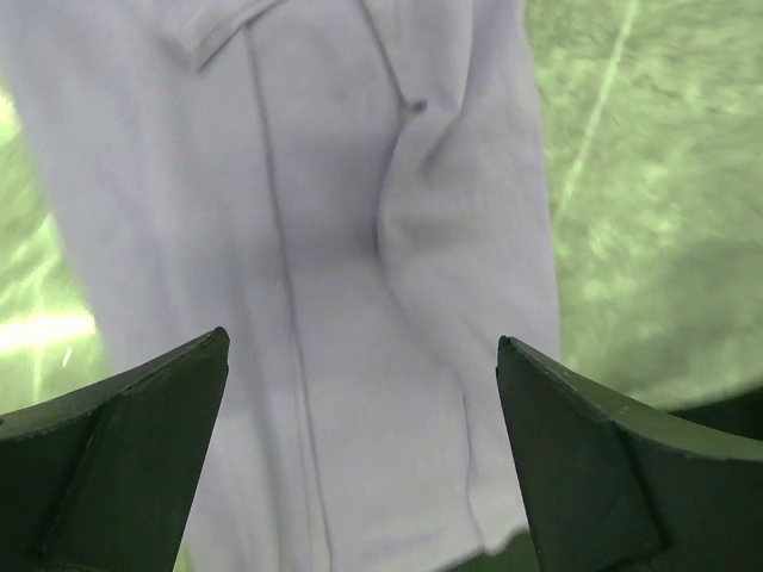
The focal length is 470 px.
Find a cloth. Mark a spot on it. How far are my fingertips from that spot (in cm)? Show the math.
Where the fingertips would meet: at (361, 344), depth ≈ 14.9 cm
Cloth: at (358, 238), depth ≈ 24.1 cm
Ahead = object depth - fingertip depth = 24.1 - 14.9 = 9.2 cm
Right of the fingertips ≈ -0.5 cm
Down from the fingertips ≈ -4.4 cm
Distance = √(ahead² + right² + down²) = √(9.2² + (-0.5)² + (-4.4)²) = 10.2 cm
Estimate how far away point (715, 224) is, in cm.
33.7
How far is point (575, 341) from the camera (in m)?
0.319
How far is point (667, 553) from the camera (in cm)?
6.5
